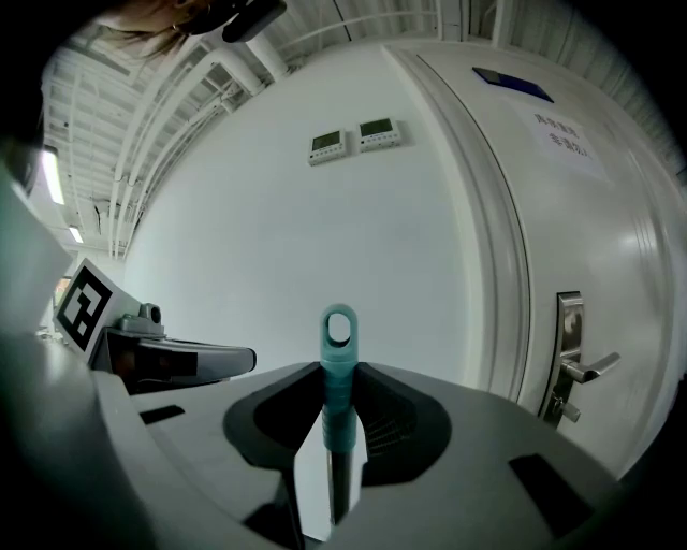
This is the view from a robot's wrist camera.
**How far does the camera sit from the mop handle at 337,392?**
Approx. 0.097 m

**Which has the larger distance to the camera, the spot at 390,295 or the spot at 340,414?**
The spot at 390,295

**I need to know which is nearer the camera, the spot at 479,320 or the spot at 408,341.**
The spot at 479,320

**How far back from the lens is the spot at 324,370?**
Approx. 0.100 m

**The spot at 312,309 — depth?**
Approx. 0.289 m

**I need to know: is the spot at 279,273 over 0.4 m from the camera? Write 1 for yes and 0 for no.**
0

**How far do you reckon the spot at 390,295 is from the spot at 312,309?**
Approx. 0.139 m

